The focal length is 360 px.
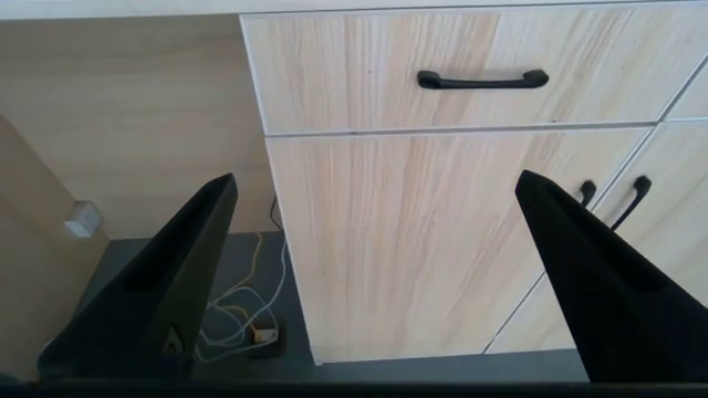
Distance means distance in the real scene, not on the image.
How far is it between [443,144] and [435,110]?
5.5cm

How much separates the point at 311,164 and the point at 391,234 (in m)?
0.200

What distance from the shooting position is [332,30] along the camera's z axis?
13.64 inches

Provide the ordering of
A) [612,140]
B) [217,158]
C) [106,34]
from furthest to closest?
[217,158] > [106,34] > [612,140]

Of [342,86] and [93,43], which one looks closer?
[342,86]

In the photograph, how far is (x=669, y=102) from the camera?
1.471ft

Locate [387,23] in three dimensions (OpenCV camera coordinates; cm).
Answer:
(3.4, -17.1, 34.5)

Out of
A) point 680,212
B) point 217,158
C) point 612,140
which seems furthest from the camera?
point 217,158

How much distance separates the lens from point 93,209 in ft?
3.919

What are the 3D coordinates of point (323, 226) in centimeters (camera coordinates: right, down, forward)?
(-4.5, 3.8, 58.0)

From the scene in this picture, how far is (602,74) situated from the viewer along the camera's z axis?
42.4 cm

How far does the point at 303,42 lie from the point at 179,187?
36.38 inches

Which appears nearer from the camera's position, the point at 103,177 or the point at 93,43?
the point at 93,43

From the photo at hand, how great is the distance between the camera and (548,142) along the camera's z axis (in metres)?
0.488

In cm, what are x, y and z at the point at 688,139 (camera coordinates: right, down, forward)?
(45.5, -8.5, 48.7)

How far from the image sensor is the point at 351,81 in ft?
1.299

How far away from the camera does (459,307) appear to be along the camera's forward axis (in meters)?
0.832

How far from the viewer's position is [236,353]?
111.5 centimetres

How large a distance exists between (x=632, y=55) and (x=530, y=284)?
0.505 meters

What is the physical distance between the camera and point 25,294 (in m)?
1.024

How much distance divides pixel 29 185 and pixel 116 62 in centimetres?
50.6

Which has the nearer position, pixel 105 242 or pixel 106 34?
pixel 106 34

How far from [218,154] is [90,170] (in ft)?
1.252
